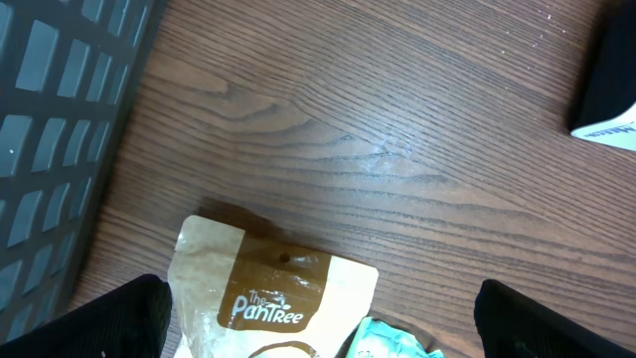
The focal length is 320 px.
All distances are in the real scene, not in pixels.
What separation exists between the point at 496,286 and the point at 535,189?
22.3 cm

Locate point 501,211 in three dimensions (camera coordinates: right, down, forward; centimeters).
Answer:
(15.1, 2.6, 26.6)

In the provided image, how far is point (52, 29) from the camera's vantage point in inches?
4.99

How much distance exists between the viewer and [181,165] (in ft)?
0.808

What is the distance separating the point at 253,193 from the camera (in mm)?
252

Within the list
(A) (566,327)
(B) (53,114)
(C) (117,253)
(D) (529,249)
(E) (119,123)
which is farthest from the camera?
(D) (529,249)

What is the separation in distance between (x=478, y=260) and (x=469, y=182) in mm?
66

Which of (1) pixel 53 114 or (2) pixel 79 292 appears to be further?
(2) pixel 79 292

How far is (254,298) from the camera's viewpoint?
0.735 feet

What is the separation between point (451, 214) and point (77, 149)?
259 mm

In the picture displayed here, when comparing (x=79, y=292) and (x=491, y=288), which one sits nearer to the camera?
(x=491, y=288)

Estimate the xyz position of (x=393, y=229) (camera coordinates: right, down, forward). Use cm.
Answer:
(5.9, 4.0, 26.2)

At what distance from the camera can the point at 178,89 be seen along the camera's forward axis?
0.241m

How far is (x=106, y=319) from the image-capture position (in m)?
0.072

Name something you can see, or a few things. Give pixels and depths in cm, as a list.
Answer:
- brown pouch (269, 299): 22.7 cm

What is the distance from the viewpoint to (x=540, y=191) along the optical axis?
266 millimetres

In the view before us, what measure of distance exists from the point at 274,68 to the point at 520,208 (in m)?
0.229

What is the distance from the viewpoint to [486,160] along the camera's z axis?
0.857 feet
